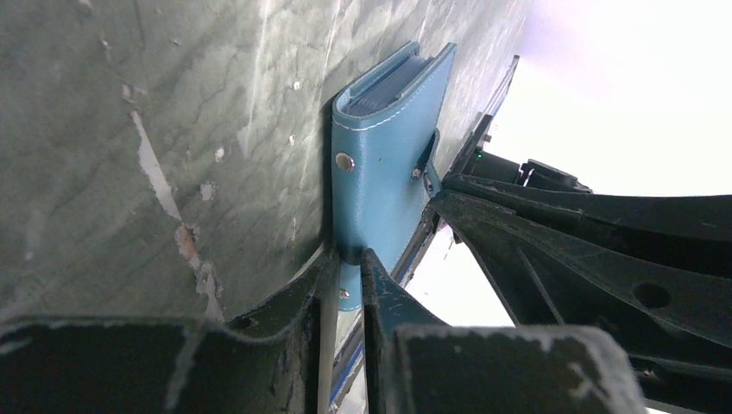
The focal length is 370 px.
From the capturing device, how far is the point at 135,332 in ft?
0.11

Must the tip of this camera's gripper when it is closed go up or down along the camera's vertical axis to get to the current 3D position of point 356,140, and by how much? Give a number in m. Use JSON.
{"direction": "up", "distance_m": 0.038}

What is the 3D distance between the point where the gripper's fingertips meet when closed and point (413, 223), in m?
0.08

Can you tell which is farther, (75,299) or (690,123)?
(690,123)

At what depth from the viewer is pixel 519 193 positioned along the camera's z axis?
152 millimetres

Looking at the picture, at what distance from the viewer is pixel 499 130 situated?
0.74 metres

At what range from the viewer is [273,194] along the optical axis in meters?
0.11

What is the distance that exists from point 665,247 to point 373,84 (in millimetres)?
116

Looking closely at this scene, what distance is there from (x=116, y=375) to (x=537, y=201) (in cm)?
14.8

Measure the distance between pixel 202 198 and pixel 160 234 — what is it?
1.1 cm

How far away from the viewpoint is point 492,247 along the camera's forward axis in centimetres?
15.7

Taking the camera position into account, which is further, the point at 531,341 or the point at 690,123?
the point at 690,123

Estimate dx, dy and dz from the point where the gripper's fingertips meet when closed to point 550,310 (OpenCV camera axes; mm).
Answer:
(82, 24, 1)

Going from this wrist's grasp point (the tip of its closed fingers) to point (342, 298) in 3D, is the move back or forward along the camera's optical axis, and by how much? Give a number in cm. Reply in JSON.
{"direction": "forward", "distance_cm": 2.6}

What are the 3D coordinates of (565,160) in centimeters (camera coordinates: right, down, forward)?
(38.6, -9.3, 71.1)

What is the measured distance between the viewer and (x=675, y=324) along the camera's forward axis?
0.11 m

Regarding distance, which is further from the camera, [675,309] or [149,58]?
[675,309]

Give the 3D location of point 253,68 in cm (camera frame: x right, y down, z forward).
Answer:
(-2.4, -3.0, 8.0)

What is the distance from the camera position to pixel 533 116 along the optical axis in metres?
0.69

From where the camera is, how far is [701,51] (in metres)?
0.52

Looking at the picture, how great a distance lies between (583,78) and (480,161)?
30.1 centimetres

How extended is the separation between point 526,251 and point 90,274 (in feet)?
0.45

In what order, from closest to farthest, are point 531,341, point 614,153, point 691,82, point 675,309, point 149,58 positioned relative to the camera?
point 531,341, point 149,58, point 675,309, point 691,82, point 614,153

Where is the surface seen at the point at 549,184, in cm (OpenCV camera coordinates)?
(20.7, -2.8, 41.5)

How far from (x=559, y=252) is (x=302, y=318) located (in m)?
0.10

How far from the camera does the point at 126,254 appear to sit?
0.07 metres

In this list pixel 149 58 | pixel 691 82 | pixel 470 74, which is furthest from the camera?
pixel 691 82
